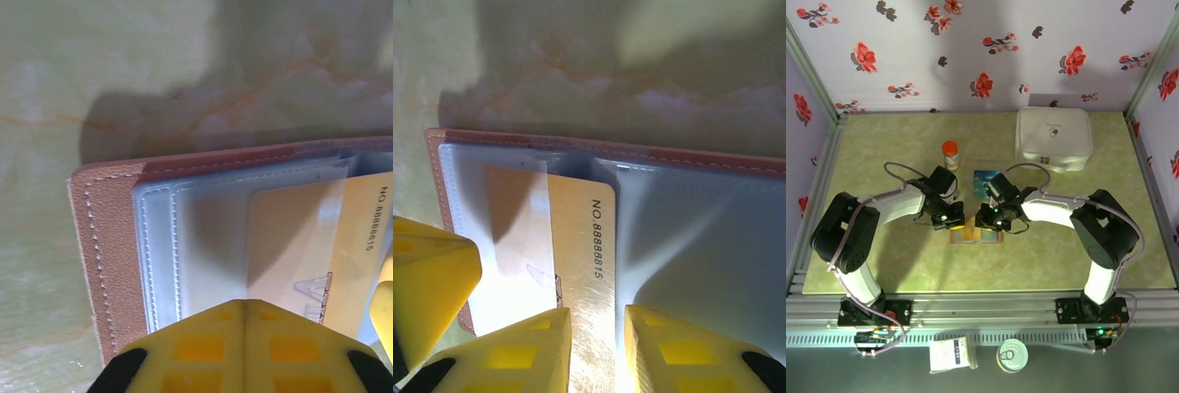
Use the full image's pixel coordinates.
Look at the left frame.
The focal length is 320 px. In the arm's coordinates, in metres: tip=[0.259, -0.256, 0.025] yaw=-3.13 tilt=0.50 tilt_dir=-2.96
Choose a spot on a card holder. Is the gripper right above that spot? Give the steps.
Card holder: pixel (110, 245)
Where the gripper would land: (236, 284)
Error right in the picture ~ -0.033 m
Error up in the picture ~ 0.020 m
Picture right, in the arm's axes = (cos(yaw), sin(yaw)) = (cos(-3.13), sin(-3.13)) = (-1.000, -0.012)
Picture up, in the arm's axes = (-sin(yaw), cos(yaw)) = (0.012, -1.000)
Move = error right * picture right + error up * picture up = -0.033 * (-1.000, -0.012) + 0.020 * (0.012, -1.000) = (0.033, -0.020) m
Goal = tip + move = (0.259, -0.256) + (0.033, -0.020) = (0.292, -0.276) m
Length of the move = sqrt(0.033**2 + (-0.020)**2) = 0.039 m
Lined up (within 0.02 m)? 0.039 >= 0.02, so no
